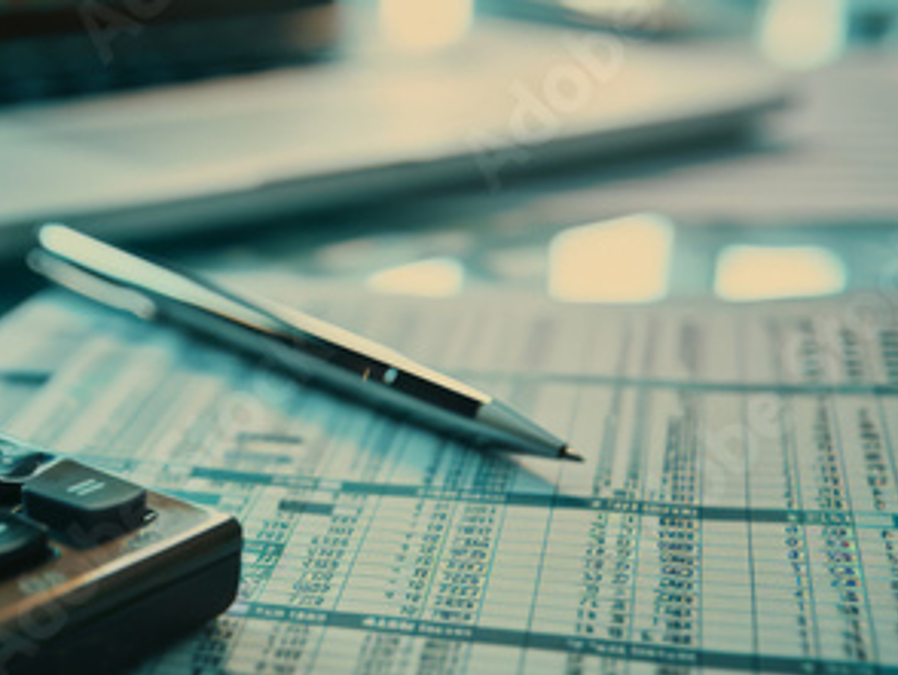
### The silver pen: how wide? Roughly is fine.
I'd estimate 1 cm.

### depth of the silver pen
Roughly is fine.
Roughly 37 cm.

